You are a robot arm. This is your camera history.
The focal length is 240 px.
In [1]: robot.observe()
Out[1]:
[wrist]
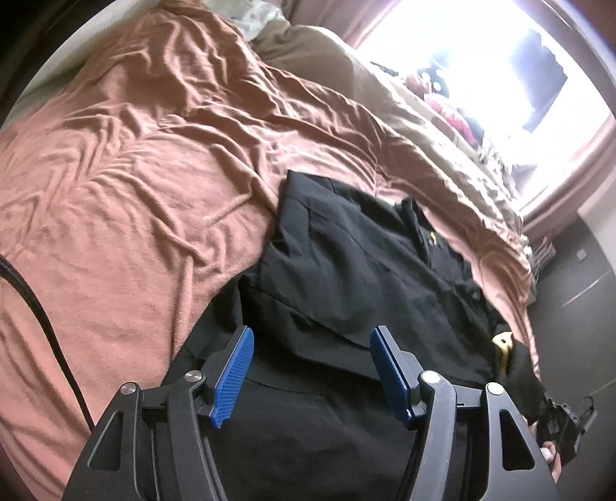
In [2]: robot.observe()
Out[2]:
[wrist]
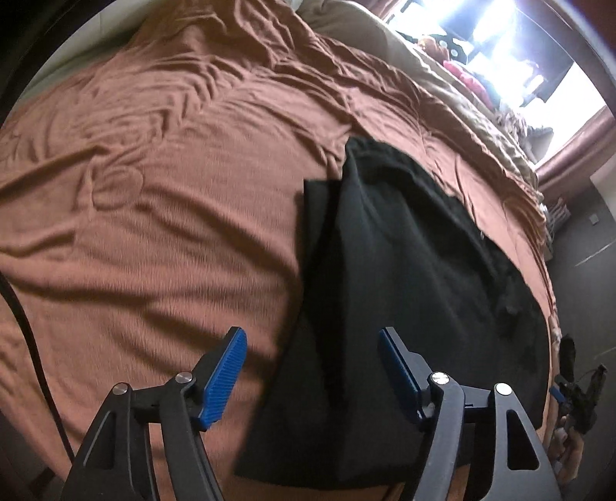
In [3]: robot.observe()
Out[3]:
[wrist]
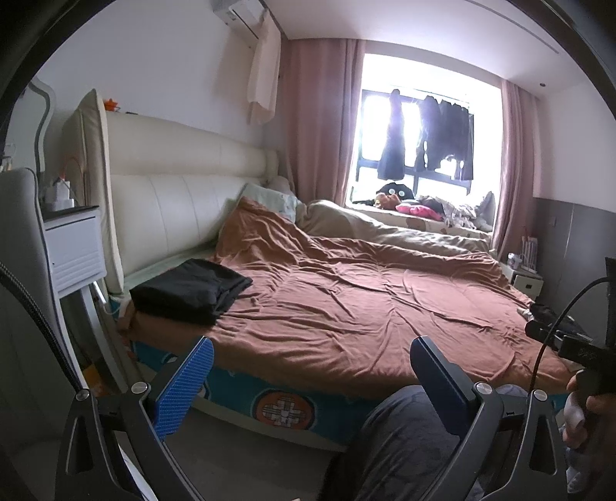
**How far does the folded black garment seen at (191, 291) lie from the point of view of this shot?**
546 mm.

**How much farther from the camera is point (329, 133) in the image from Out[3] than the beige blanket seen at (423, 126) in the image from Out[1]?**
1073 mm.

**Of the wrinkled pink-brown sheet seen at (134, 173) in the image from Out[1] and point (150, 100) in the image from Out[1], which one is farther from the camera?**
Point (150, 100) in the image from Out[1].

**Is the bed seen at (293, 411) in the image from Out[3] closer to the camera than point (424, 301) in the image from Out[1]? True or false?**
False.

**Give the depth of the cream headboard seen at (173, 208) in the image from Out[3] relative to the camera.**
865 mm.

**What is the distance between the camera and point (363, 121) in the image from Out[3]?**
2333 mm.

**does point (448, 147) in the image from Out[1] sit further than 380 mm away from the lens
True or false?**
True.

